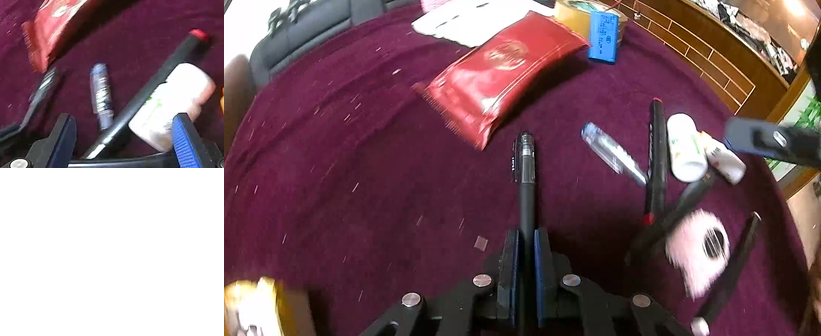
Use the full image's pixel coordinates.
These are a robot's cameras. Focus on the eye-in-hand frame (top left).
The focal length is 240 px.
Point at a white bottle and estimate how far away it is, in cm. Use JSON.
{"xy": [172, 104], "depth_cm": 15.1}
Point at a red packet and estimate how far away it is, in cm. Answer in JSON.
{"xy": [75, 4], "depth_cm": 25.1}
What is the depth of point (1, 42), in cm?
38.3
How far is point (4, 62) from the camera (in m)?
0.343
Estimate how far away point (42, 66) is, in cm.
28.1
